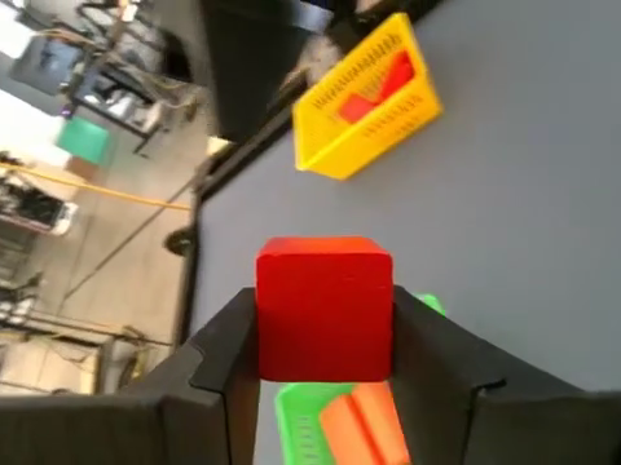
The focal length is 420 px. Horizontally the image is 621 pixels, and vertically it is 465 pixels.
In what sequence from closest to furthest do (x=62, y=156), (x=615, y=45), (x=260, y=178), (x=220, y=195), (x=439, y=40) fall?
(x=615, y=45), (x=439, y=40), (x=260, y=178), (x=220, y=195), (x=62, y=156)

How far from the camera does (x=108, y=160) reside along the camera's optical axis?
16.513ft

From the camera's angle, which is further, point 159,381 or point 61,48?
point 61,48

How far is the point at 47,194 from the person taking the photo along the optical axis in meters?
4.654

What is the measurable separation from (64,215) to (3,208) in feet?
2.015

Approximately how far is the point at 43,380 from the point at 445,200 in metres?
3.679

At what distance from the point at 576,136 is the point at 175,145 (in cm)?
387.2

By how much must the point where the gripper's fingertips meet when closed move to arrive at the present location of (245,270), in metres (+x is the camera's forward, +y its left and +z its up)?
(0.435, 0.089, -0.030)

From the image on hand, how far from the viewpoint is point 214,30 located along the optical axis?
0.128 metres

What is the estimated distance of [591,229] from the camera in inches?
10.69

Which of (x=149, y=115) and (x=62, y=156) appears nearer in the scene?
(x=149, y=115)

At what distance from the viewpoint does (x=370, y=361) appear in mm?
94

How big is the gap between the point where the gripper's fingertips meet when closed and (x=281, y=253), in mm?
24

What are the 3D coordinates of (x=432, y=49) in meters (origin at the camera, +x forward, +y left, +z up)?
(0.451, -0.128, 0.193)

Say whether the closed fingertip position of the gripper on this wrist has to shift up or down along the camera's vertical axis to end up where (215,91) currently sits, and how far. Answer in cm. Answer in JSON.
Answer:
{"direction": "up", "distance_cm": 6.0}

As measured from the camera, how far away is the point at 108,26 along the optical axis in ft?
12.727

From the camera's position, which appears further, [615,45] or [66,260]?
[66,260]

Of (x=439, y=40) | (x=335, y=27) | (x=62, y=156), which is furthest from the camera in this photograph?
(x=62, y=156)

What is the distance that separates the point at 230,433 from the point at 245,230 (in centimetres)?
53.0

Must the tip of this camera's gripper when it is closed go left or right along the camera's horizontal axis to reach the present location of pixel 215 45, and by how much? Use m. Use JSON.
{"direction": "left", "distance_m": 0.031}

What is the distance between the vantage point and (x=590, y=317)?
9.93 inches

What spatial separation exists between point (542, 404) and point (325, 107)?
488mm

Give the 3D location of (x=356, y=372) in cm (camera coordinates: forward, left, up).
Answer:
(9.5, -1.0, -3.2)

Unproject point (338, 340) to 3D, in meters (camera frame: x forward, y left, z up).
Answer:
(0.095, -0.006, -0.024)

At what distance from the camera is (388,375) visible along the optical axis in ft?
0.304

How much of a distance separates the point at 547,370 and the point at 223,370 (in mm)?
255

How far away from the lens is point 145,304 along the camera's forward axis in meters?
2.935
